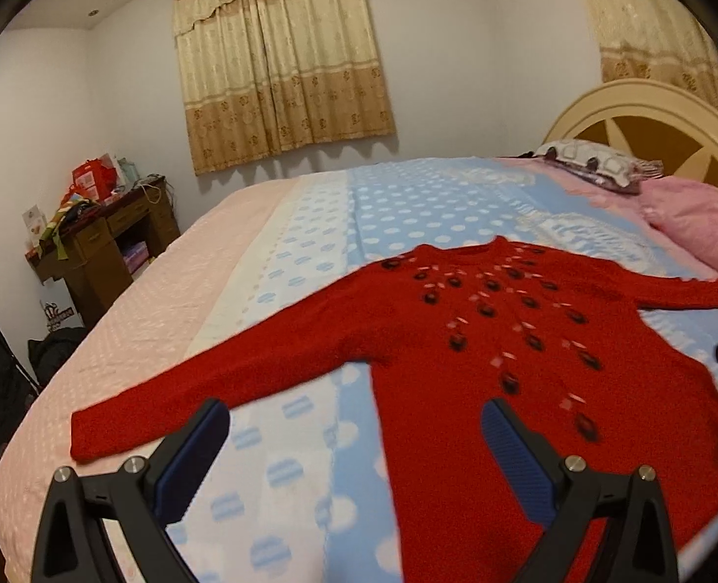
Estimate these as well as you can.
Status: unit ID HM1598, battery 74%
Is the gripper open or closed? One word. Open
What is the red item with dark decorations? A long-sleeved sweater
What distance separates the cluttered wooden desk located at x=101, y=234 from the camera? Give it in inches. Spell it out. forty-nine inches
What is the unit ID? The unit ID is HM1598.
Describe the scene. A red long-sleeved sweater is spread out on a large bed with blue, white and pink bedding. Pillows lie by the headboard on the right, and a cluttered wooden desk stands on the left. Beige and tan curtains hang on the walls, and two gripper jaws are visible in the foreground.
